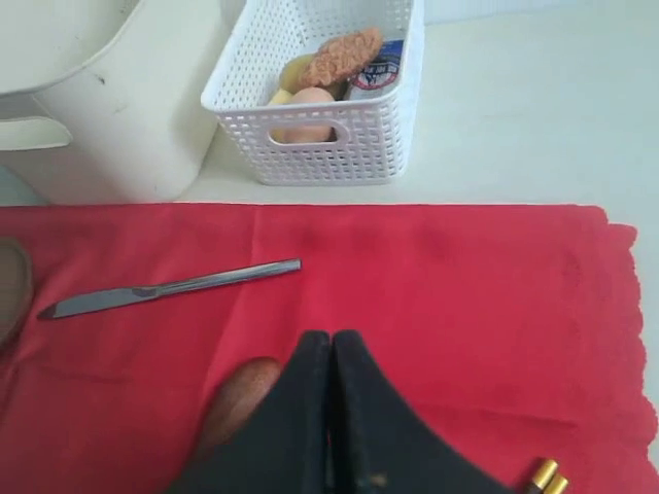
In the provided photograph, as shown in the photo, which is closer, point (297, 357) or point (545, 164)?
point (297, 357)

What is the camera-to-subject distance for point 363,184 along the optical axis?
0.399 meters

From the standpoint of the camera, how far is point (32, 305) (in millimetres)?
396

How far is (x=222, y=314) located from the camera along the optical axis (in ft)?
1.154

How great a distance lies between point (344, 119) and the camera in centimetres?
34.1

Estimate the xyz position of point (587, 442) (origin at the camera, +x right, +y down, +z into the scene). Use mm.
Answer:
(128, 106, 252)

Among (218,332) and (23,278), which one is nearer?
(218,332)

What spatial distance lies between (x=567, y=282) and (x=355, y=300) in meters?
0.127

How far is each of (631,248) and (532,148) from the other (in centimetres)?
10.3

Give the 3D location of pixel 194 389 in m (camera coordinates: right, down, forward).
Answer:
(-0.084, 0.103, 0.321)

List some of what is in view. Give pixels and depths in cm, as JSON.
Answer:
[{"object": "spoon", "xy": [235, 403], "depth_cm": 29.5}]

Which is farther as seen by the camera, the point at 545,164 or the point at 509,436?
the point at 545,164

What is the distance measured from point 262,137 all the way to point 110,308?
16.9 centimetres

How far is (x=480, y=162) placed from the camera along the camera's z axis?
383mm

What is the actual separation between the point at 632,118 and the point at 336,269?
0.243 m

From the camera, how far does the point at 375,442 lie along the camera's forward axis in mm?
73

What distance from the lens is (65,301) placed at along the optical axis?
1.287 ft

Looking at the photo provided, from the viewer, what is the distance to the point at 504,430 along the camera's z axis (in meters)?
0.264
